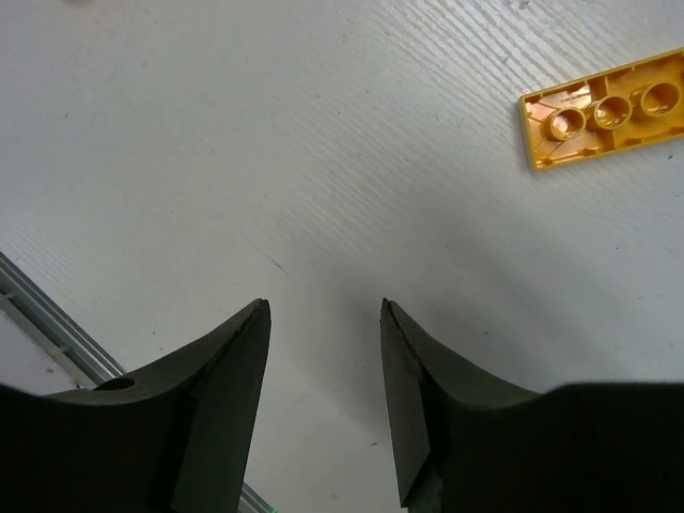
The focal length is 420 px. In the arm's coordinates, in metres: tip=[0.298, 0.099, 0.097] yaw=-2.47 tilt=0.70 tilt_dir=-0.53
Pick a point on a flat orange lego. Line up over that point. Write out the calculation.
Flat orange lego: pixel (604, 123)
Going straight down, the gripper lands at: (377, 257)
Offset right in the picture ~ 0.096 m
Offset up in the picture ~ 0.068 m
Picture right, in the arm's axes = (cos(yaw), sin(yaw)) = (cos(-2.47), sin(-2.47)) = (-0.783, -0.622)
Picture up, in the arm's axes = (-sin(yaw), cos(yaw)) = (0.622, -0.783)
Move = offset right * picture right + offset up * picture up = 0.096 * (-0.783, -0.622) + 0.068 * (0.622, -0.783) = (-0.033, -0.113) m
Target = tip + move = (0.298, 0.099) + (-0.033, -0.113) = (0.265, -0.014) m
Distance to move = sqrt((-0.033)**2 + (-0.113)**2) = 0.118 m
Already lined up (within 0.02 m)? 0.118 >= 0.02, so no
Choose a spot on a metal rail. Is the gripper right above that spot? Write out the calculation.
Metal rail: pixel (43, 305)
Going straight down, the gripper lands at: (377, 257)
Offset right in the picture ~ -0.268 m
Offset up in the picture ~ -0.061 m
Picture right, in the arm's axes = (cos(yaw), sin(yaw)) = (cos(-2.47), sin(-2.47)) = (-0.783, -0.622)
Picture up, in the arm's axes = (-sin(yaw), cos(yaw)) = (0.622, -0.783)
Move = offset right * picture right + offset up * picture up = -0.268 * (-0.783, -0.622) + (-0.061) * (0.622, -0.783) = (0.172, 0.214) m
Target = tip + move = (0.298, 0.099) + (0.172, 0.214) = (0.470, 0.313) m
Distance to move = sqrt(0.172**2 + 0.214**2) = 0.275 m
Lined up (within 0.02 m)? 0.275 >= 0.02, so no
